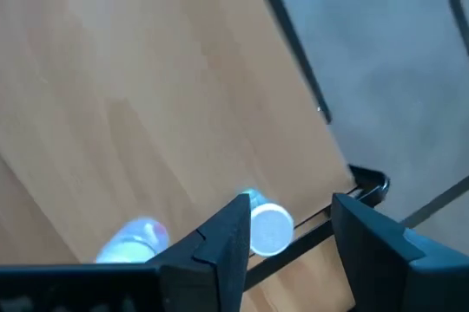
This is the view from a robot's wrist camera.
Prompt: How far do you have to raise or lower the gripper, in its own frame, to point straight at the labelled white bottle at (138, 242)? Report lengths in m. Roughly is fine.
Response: 0.04 meters down.

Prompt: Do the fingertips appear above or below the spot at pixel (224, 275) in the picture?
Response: Above.

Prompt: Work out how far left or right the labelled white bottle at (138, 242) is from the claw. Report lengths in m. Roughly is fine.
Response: 0.08 meters to the left.

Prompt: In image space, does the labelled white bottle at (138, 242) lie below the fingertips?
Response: Yes.

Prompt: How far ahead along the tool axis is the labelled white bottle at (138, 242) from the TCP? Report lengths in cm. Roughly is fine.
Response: Approximately 3 centimeters.

